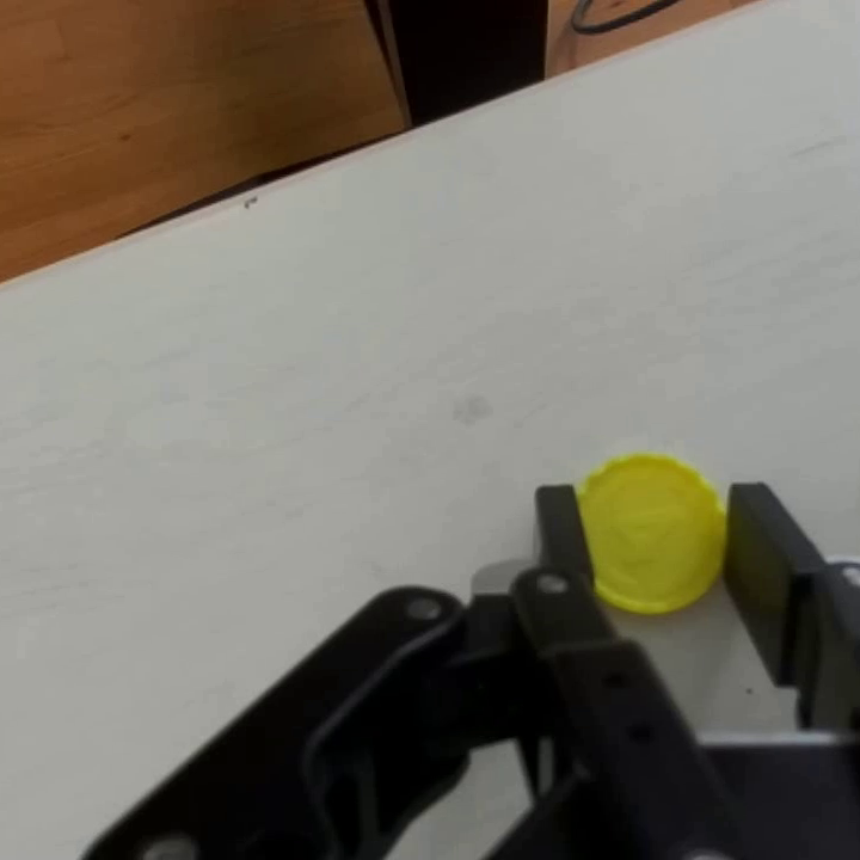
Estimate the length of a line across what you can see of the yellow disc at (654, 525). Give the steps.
True size ≈ 3.3 cm
Edge pixels: (640, 453), (672, 612)
Size in pixels = sqrt((672 - 640)^2 + (612 - 453)^2) = 162 px
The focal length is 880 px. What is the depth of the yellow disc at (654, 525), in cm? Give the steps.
Depth = focal length * true size / size in pixels = 880 * 3.3 / 162 = 17.9 cm
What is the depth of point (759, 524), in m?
0.148
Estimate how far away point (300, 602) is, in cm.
18.0
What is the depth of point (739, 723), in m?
0.172
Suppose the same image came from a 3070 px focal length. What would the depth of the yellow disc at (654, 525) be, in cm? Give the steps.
Depth = focal length * true size / size in pixels = 3070 * 3.3 / 162 = 62.5 cm
